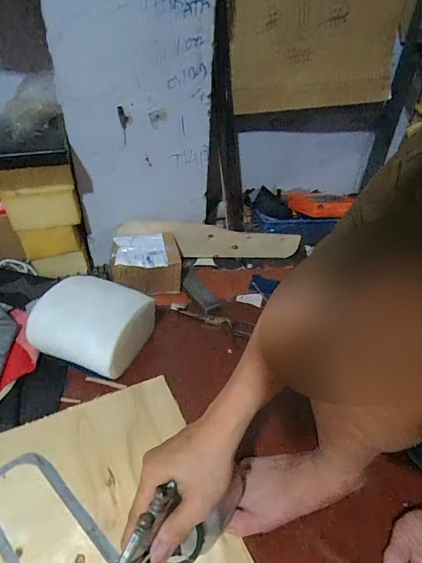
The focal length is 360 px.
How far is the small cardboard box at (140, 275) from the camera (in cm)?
91.6
